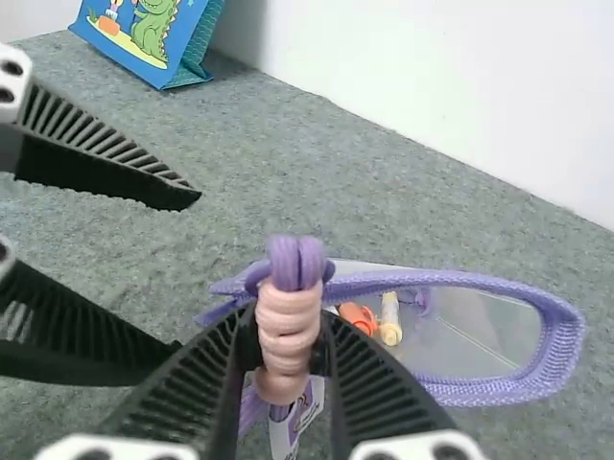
Q1. Depth-wise, how much farther is the surface at x=159, y=132 than the surface at x=228, y=251? Give it in millimeters. No need to be exact.
A1. 111mm

Q2. Can you measure the surface at x=280, y=192 to the surface at x=228, y=251? Give it in millimeters. No need to be exact.
A2. 92mm

Q3. Report the depth value at the surface at x=562, y=141. Give it in millimeters. No need to be exact.
A3. 441mm

Q4. What is the Euclidean distance between the surface at x=491, y=215 and the surface at x=566, y=164? Give it in millimeters. No need to be exact.
A4. 97mm

Q5. Give an estimate of the distance between the surface at x=285, y=191 and the surface at x=562, y=141. Give it in millimeters. No need to be exact.
A5. 286mm

Q6. What's the depth of the surface at x=285, y=191 in this frame? Give it in millimeters. No need to be exact.
A6. 421mm

Q7. Quick one: depth of the surface at x=566, y=164? Give it in millimeters. No need to be exact.
A7. 449mm

Q8. Tell me how far into the scene the surface at x=280, y=192 sits, measured from the camera. Give it in millimeters. No need to be exact.
A8. 418mm

